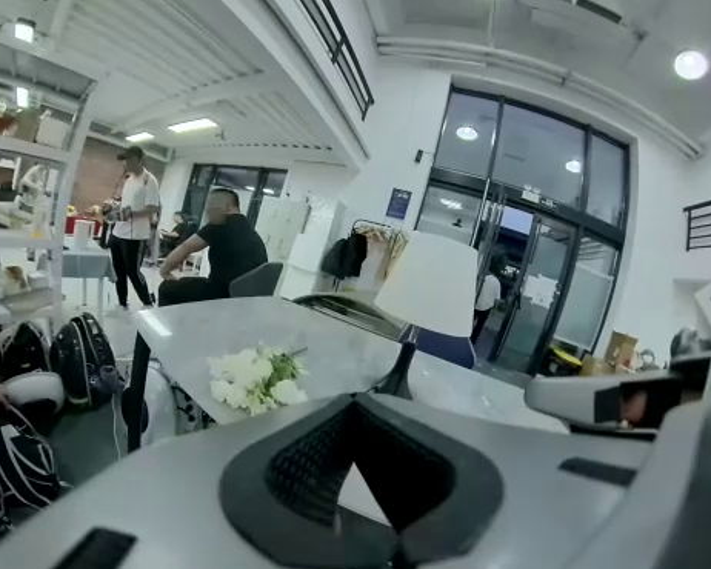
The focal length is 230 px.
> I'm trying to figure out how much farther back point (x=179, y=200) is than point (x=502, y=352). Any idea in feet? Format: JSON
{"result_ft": 3.4}
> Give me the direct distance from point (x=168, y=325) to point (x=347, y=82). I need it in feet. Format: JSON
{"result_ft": 11.9}
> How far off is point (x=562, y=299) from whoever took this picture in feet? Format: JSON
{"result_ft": 9.8}
